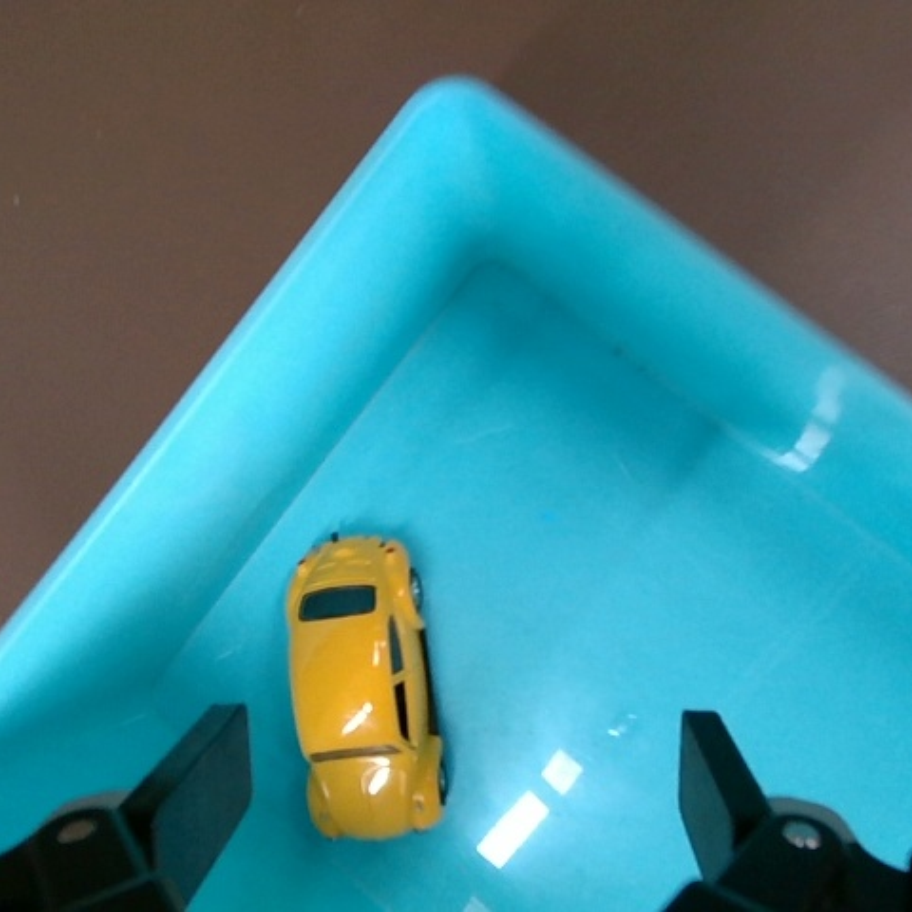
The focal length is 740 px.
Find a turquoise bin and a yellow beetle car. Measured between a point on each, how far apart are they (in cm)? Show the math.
Turquoise bin: at (287, 341), depth ≈ 20.1 cm
Yellow beetle car: at (363, 688), depth ≈ 24.0 cm
Difference across the image ≈ 10.8 cm
Depth difference = 24.0 - 20.1 = 3.9 cm
Total distance = √(difference across the image² + depth difference²) = √(10.8² + 3.9²) = 11.5 cm
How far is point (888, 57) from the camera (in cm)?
27.7
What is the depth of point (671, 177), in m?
0.28
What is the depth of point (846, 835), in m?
0.11
